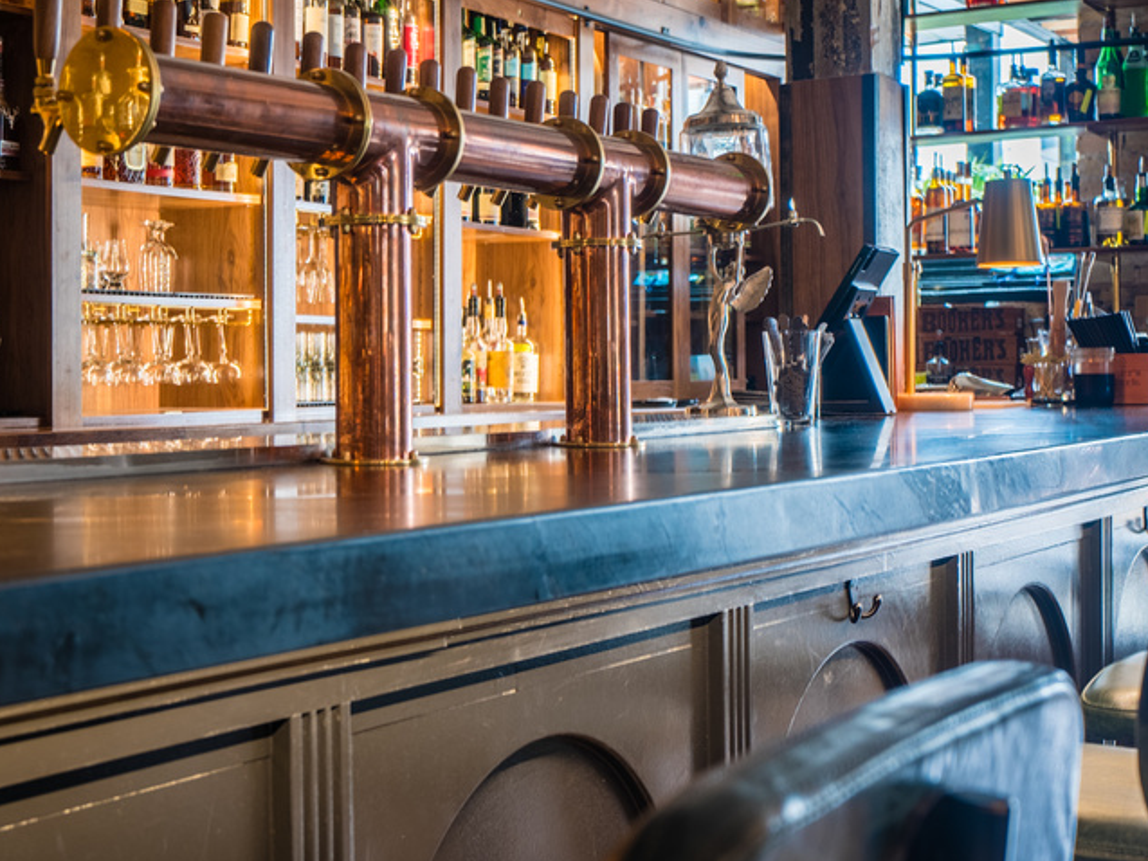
How wide is the copper pipe at [375, 314], for grasping purposes?
0.1m

Please, the length of the copper pipe at [375, 314]?
0.4m

distance from camera to the beer tap tower at [382, 191]?
2.6m

